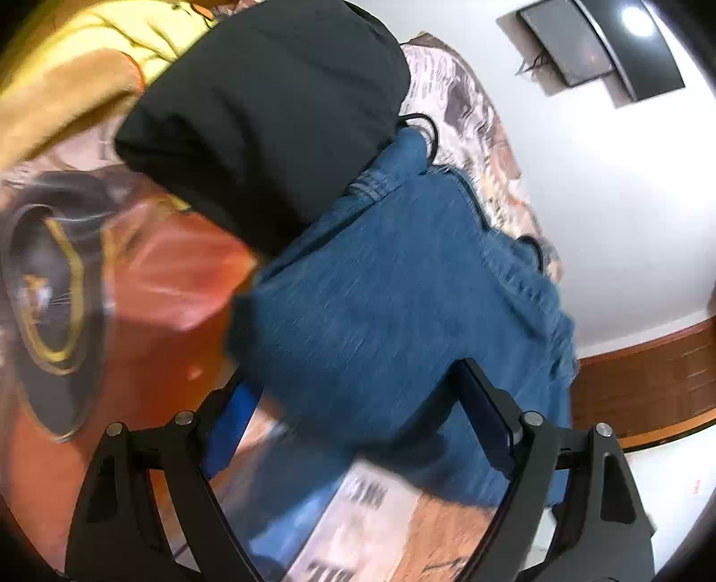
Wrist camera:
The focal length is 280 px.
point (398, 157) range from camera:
13.8 cm.
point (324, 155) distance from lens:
12.6 cm.
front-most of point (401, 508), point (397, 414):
Point (397, 414).
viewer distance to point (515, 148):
101.5 cm.
